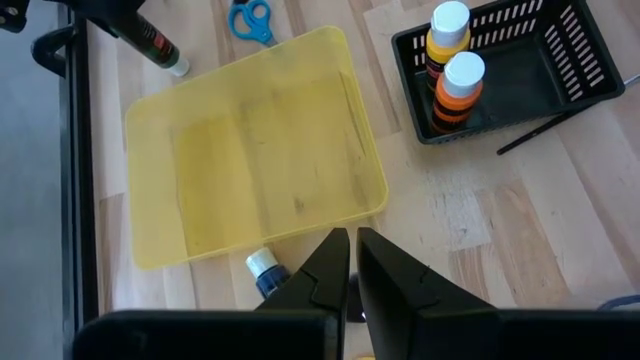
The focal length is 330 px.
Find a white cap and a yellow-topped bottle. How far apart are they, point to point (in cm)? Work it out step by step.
White cap: pixel (452, 14), depth ≈ 23.9 cm
Yellow-topped bottle: pixel (450, 34), depth ≈ 24.1 cm
Offset across the image ≈ 1.4 cm
Depth offset = 24.1 - 23.9 = 0.2 cm
Straight-line distance = sqrt(offset across the image^2 + depth offset^2) = sqrt(1.4^2 + 0.2^2) = 1.4 cm
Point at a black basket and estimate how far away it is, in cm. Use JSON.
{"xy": [552, 75], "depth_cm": 30.4}
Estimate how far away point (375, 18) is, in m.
0.371
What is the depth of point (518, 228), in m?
0.289
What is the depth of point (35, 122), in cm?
171.9
